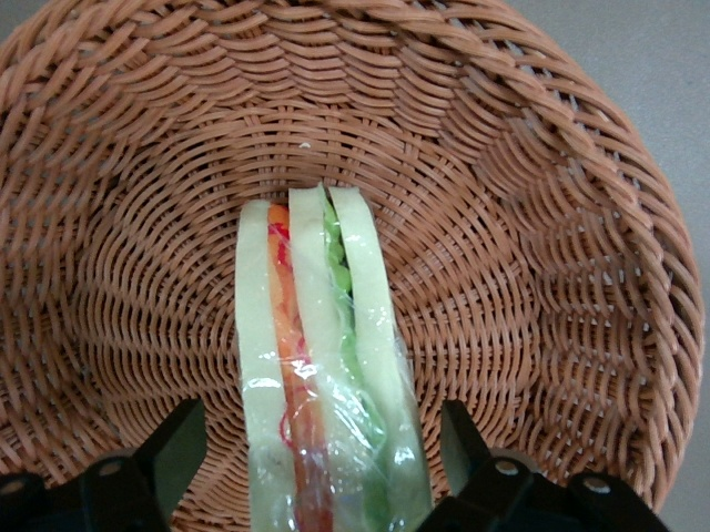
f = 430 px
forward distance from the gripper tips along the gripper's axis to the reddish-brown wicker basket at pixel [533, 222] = 14 millimeters
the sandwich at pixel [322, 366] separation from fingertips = 46 millimeters
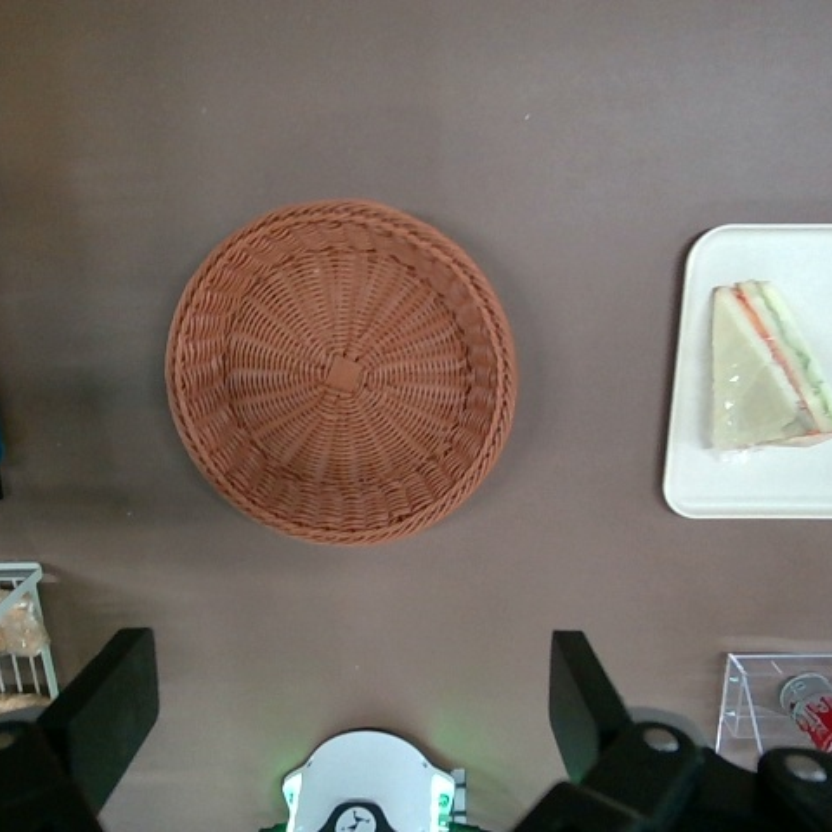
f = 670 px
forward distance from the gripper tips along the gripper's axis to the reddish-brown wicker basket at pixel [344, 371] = 446 millimeters
